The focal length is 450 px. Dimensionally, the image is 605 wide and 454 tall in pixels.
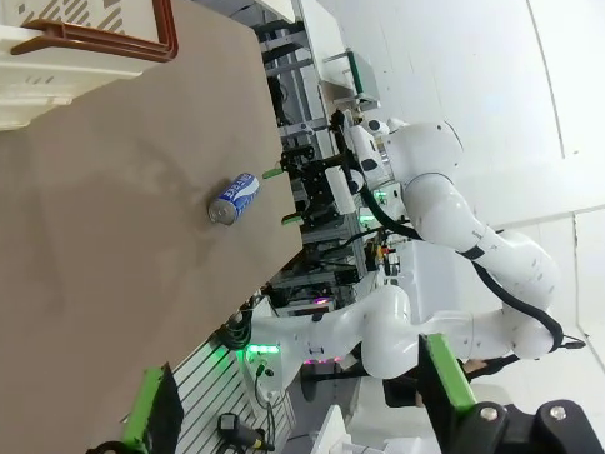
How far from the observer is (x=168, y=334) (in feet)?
1.965

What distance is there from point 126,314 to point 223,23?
699 millimetres

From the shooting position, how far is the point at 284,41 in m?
2.990

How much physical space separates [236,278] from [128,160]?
32.7 centimetres

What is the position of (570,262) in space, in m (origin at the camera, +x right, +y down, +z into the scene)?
(2.876, 0.380, 4.280)

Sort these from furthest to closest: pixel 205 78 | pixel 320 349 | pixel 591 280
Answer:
pixel 591 280 > pixel 320 349 > pixel 205 78

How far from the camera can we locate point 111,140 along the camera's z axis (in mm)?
549

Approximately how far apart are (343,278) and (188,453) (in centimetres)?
231.3

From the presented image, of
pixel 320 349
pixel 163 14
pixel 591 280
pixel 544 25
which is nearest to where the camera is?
pixel 163 14

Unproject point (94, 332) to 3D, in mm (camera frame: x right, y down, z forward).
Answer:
(-235, 120, 468)

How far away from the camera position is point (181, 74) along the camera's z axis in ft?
2.430

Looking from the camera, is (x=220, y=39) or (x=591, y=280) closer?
(x=220, y=39)

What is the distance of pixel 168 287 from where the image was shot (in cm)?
62.1

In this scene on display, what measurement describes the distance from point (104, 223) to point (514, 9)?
4623mm

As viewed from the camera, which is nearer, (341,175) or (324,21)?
(341,175)

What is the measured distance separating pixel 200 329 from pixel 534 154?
4369mm

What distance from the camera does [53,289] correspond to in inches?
16.60

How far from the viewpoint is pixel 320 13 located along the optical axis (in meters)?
2.917

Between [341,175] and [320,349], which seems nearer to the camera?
[341,175]

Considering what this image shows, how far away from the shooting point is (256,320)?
43.49 inches

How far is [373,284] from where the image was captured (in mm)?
3105

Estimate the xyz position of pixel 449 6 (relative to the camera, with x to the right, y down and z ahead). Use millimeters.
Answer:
(1483, -2185, 4010)

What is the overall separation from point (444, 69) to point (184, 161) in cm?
409.4
